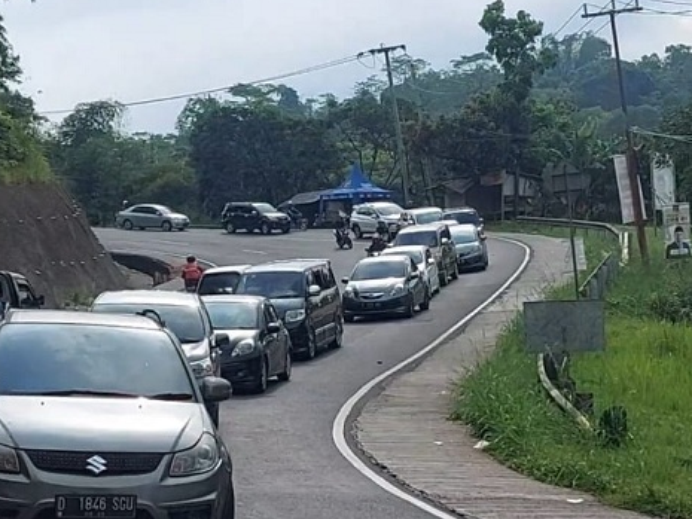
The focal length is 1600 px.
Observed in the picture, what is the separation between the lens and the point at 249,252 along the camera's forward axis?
63819mm

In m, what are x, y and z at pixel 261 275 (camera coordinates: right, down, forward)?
(-1.69, 0.33, 31.90)

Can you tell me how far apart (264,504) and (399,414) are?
8684 mm

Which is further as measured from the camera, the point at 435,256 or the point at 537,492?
the point at 435,256

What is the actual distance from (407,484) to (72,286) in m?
36.2

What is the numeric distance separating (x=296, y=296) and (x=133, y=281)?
28039mm

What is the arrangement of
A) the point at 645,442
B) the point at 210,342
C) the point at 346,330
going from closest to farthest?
the point at 645,442 < the point at 210,342 < the point at 346,330

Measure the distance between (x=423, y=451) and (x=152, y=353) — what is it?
7116 mm

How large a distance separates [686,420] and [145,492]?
38.9 ft

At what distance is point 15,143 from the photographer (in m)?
52.6

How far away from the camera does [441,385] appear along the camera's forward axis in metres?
25.7

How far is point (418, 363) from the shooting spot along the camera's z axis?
96.8 ft

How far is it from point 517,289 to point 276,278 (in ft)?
53.5

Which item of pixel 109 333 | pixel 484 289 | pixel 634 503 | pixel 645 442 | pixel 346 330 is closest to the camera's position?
pixel 109 333

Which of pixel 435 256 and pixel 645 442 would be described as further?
pixel 435 256

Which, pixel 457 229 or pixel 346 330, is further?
pixel 457 229

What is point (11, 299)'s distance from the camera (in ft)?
90.3

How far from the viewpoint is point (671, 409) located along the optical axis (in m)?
21.4

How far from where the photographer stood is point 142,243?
238 feet

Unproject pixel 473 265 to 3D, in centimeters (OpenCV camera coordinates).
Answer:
(432, 20, 5404)

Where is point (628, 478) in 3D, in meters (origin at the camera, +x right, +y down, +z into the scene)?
(2.70, 2.09, 15.25)

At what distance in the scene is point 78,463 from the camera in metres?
9.94

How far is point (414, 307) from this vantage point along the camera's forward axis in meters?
40.0
